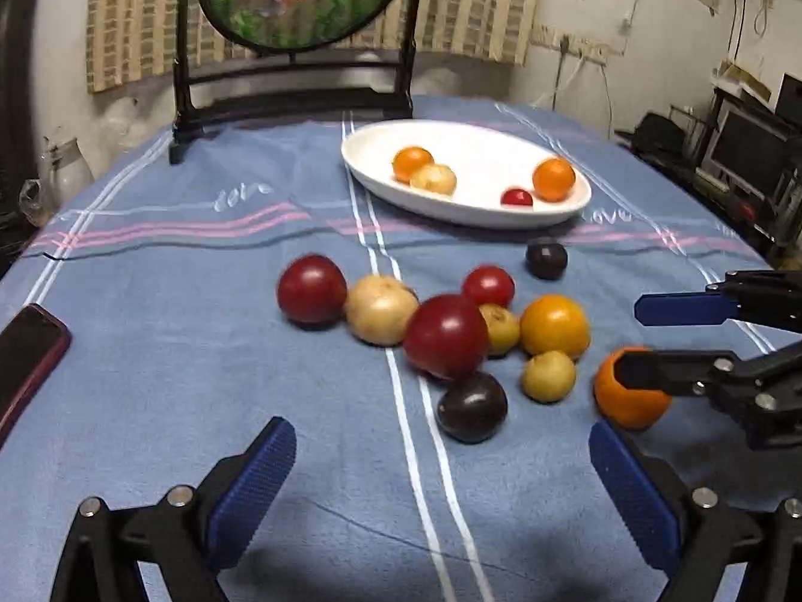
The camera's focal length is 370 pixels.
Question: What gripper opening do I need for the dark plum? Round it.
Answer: 3 cm

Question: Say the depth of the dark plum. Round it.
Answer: 15 cm

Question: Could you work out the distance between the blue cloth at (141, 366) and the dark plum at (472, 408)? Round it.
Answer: 18 cm

